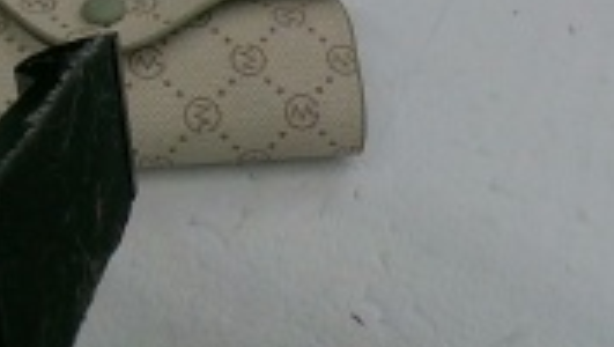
**depth from camera for the beige pouch located at <150, 60>
Answer in mm.**
approx. 179 mm

**distance camera the spot at pixel <39, 39>
Answer in mm.**
approx. 176 mm

**I want to know how far the spot at pixel <258, 331> is from the camera. Answer in mm.**
approx. 173 mm

**Find the depth of the spot at pixel <296, 261>. Answer in mm.**
approx. 183 mm

